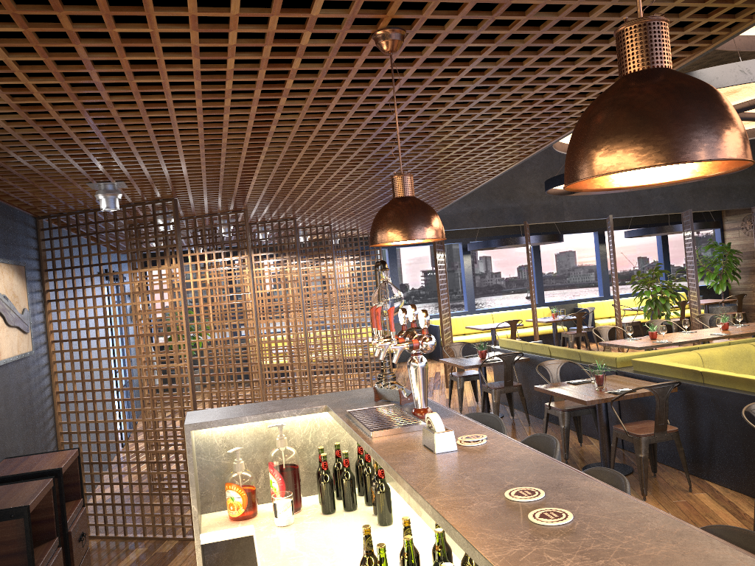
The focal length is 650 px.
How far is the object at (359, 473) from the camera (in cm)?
300.9
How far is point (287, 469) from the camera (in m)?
2.804
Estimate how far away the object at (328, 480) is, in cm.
280.9
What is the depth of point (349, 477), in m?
2.791
